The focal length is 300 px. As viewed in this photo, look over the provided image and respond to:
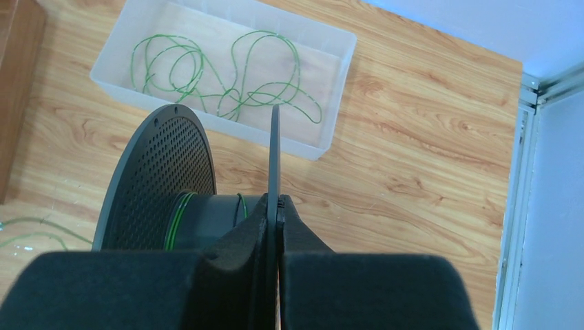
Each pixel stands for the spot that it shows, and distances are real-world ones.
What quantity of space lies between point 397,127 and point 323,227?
18.6cm

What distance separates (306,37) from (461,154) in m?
0.289

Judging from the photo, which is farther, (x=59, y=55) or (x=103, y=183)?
(x=59, y=55)

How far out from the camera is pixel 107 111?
0.384 m

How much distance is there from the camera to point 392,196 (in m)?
0.413

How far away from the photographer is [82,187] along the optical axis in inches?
14.15

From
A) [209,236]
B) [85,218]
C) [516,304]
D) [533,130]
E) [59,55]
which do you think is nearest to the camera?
[209,236]

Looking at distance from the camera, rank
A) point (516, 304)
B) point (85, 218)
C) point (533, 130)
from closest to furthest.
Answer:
point (85, 218) → point (516, 304) → point (533, 130)

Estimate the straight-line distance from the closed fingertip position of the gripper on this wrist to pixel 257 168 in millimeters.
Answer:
249

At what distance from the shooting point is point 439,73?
469mm

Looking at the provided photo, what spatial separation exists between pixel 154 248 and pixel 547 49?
608mm

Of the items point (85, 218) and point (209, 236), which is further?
point (85, 218)

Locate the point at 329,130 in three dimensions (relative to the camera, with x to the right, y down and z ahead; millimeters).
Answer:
(51, -42, 379)

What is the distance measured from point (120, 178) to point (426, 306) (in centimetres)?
12.3

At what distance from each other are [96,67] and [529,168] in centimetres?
64.9

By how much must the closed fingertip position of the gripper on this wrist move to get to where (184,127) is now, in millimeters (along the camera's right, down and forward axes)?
(-59, -41, 33)

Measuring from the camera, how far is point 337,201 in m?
0.401

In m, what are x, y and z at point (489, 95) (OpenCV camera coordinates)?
(0.324, -0.109, 0.474)

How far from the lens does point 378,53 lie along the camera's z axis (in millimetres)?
462

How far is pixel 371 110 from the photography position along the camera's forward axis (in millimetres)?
438

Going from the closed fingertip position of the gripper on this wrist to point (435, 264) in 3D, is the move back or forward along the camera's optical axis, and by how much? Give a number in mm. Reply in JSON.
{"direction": "back", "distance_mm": 116}

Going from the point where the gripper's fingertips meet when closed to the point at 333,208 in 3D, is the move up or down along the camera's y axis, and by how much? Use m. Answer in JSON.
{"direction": "down", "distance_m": 0.042}

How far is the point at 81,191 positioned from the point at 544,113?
28.50 inches

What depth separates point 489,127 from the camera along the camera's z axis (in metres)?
0.460

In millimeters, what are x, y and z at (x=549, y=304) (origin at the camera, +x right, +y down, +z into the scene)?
(368, 200, 415)

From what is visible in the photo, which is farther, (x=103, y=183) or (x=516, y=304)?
(x=516, y=304)

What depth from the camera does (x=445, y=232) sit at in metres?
0.413
